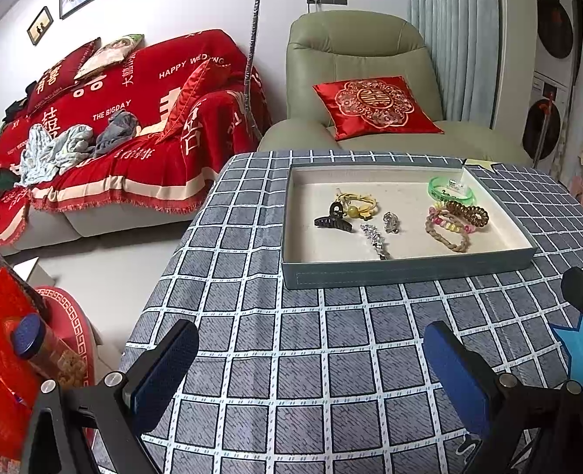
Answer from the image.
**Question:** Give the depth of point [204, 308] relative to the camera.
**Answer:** 0.247 m.

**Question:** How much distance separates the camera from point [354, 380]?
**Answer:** 0.178 m.

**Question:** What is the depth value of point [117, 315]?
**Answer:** 0.917 m.

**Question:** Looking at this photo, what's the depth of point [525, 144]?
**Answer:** 1.263 m.

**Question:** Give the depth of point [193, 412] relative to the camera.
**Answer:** 0.166 m.

